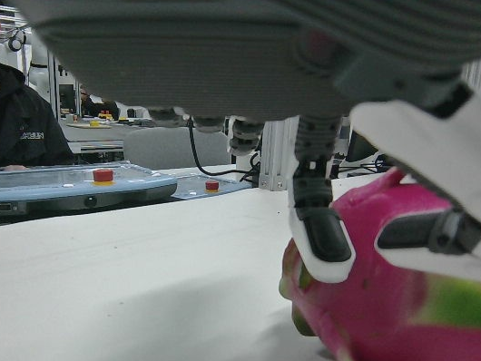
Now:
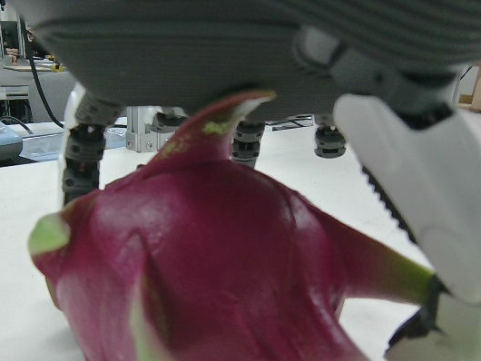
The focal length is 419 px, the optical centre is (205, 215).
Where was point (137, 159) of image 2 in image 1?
[274, 196]
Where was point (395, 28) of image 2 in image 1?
on the gripper
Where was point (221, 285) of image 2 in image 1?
out of view
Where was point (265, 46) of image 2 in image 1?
on the gripper
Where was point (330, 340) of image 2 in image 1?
out of view
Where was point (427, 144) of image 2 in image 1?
moved
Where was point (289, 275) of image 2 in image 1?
out of view
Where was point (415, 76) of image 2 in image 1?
on the gripper
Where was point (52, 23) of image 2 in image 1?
on the gripper
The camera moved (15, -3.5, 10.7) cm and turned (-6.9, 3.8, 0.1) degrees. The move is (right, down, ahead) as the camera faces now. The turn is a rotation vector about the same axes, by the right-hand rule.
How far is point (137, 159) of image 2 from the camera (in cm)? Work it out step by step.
Match in image 1: (274, 196)
Lens distortion: small
Without the rotation = (274, 196) rotated by (6.9, -3.8, -0.1) degrees = (246, 145)
Shift in x = 246 - 137 = 109 px
Pixels from centre = 246 - 205 = 41 px
Depth = (focal length × move right - pixels from centre × move ahead) / shift = (419 × 15 - 41 × 10.7) / 109 = (6285 - 438.7) / 109 = 5846.3 / 109 = 53.6 cm
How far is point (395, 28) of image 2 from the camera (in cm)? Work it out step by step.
Match in image 1: it moves with the camera, so can't triangulate
Depth by eye ≈ 6.2 cm
